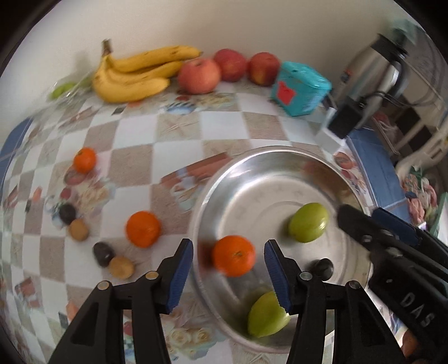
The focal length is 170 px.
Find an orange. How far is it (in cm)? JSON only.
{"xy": [233, 255], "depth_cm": 14.0}
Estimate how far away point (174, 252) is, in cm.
16.3
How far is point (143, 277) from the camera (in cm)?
7.0
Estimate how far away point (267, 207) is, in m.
0.195
